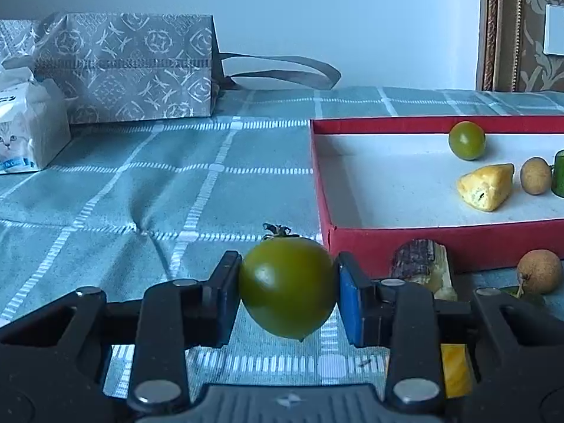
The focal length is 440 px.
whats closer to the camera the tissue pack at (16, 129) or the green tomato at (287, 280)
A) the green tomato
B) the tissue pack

A)

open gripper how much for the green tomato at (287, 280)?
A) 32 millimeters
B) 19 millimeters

A)

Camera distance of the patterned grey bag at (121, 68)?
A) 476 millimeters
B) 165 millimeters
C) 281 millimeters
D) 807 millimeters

A)

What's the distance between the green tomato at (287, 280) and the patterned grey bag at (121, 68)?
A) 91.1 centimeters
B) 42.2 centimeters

B)

